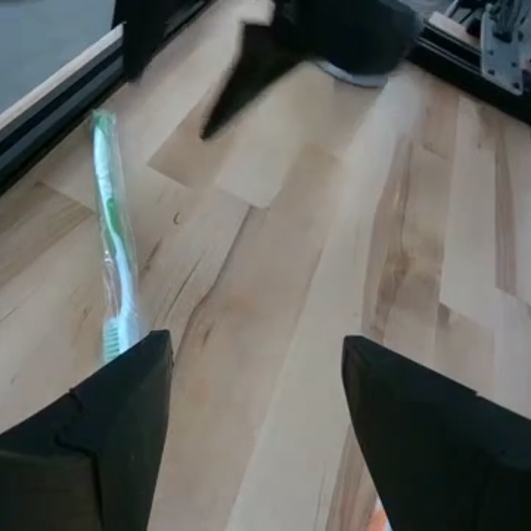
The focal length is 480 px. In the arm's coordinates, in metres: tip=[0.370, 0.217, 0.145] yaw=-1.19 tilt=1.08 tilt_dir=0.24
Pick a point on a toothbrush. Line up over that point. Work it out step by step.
Toothbrush: pixel (120, 325)
Spot straight below the gripper: (162, 504)
Error right in the picture: about -0.030 m
Error up in the picture: about 0.076 m
Picture right, in the arm's axes = (cos(yaw), sin(yaw)) = (cos(-1.19), sin(-1.19)) = (0.372, -0.928)
Picture up, in the arm's axes = (-sin(yaw), cos(yaw)) = (0.928, 0.372)
Move = error right * picture right + error up * picture up = -0.030 * (0.372, -0.928) + 0.076 * (0.928, 0.372) = (0.059, 0.056) m
Target = tip + move = (0.370, 0.217) + (0.059, 0.056) = (0.429, 0.273) m
Length of the move = sqrt(0.059^2 + 0.056^2) = 0.081 m
Lined up before moving (within 0.02 m)? 0.081 >= 0.02, so no
